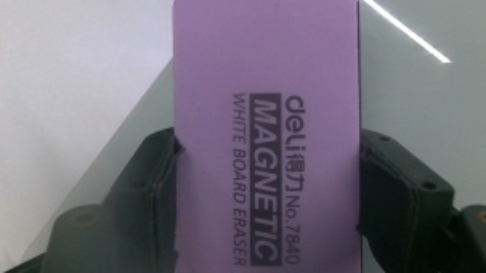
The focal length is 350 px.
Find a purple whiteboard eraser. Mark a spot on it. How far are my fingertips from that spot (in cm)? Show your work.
Where the fingertips would meet: at (260, 159), depth ≈ 11.2 cm
Purple whiteboard eraser: at (268, 243), depth ≈ 8.0 cm
Ahead = object depth - fingertip depth = 8.0 - 11.2 = -3.2 cm
Right of the fingertips ≈ -0.1 cm
Down from the fingertips ≈ 1.7 cm
Straight-line distance = sqrt(ahead^2 + right^2 + down^2) = sqrt((-3.2)^2 + (-0.1)^2 + 1.7^2) = 3.6 cm
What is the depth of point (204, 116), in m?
0.084
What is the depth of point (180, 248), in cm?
8.3
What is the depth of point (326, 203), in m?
0.079
